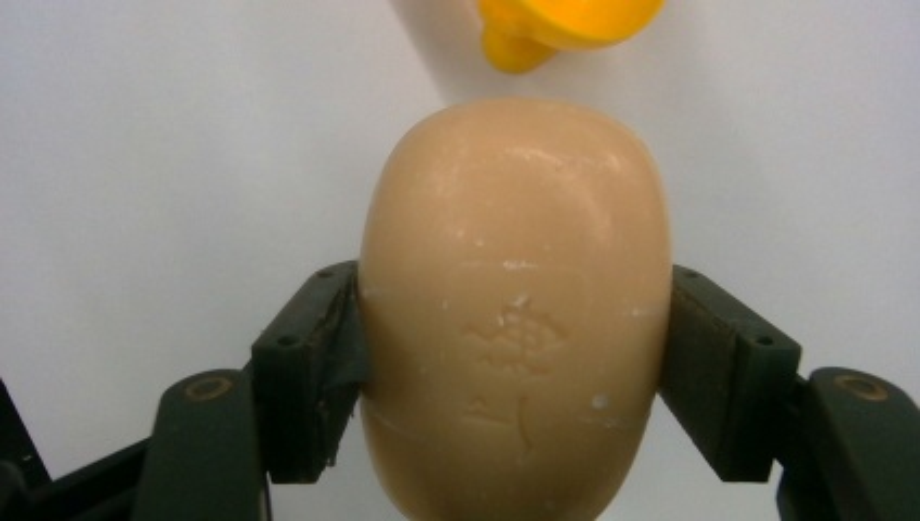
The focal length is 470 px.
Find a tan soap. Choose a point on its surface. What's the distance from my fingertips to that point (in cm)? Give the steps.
Where the fingertips would meet: pixel (496, 287), depth ≈ 11.2 cm
Tan soap: pixel (515, 265), depth ≈ 7.6 cm
Ahead = object depth - fingertip depth = 7.6 - 11.2 = -3.6 cm
Right of the fingertips ≈ 0.0 cm
Down from the fingertips ≈ -0.6 cm
Total distance = √(ahead² + right² + down²) = √((-3.6)² + 0.0² + (-0.6)²) = 3.6 cm
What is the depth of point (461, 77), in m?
0.192
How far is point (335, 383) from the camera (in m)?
0.074
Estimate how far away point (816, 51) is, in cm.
20.9
